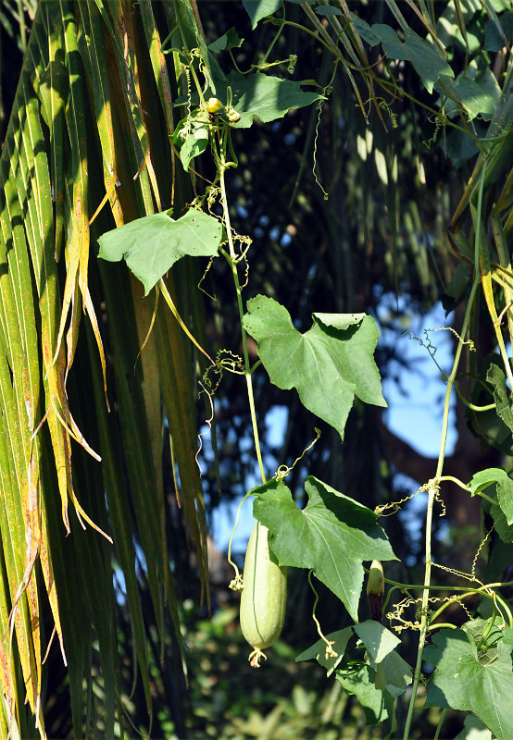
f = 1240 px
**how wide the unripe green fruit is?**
The breadth of the unripe green fruit is about 0.05 metres.

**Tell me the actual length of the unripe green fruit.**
Tip to tip, the unripe green fruit measures about 0.15 metres.

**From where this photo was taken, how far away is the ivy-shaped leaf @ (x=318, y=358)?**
The depth at the ivy-shaped leaf @ (x=318, y=358) is 1.34 metres.

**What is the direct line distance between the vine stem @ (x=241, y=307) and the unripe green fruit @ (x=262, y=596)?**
The vine stem @ (x=241, y=307) and the unripe green fruit @ (x=262, y=596) are 0.30 metres apart.

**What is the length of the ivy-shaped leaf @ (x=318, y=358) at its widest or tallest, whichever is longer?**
The physical length of the ivy-shaped leaf @ (x=318, y=358) comes to roughly 0.17 metres.

